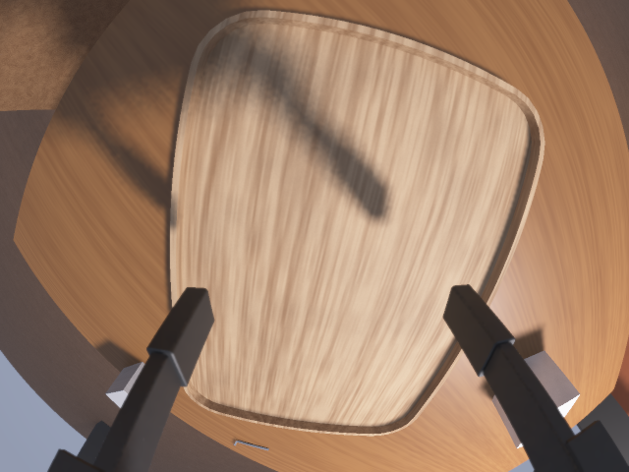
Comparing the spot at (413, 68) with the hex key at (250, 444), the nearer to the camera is the spot at (413, 68).
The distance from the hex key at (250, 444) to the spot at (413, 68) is 15 inches.
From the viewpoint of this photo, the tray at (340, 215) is 6 inches away.
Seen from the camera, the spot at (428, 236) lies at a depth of 6 inches.
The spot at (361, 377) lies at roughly 8 inches from the camera.
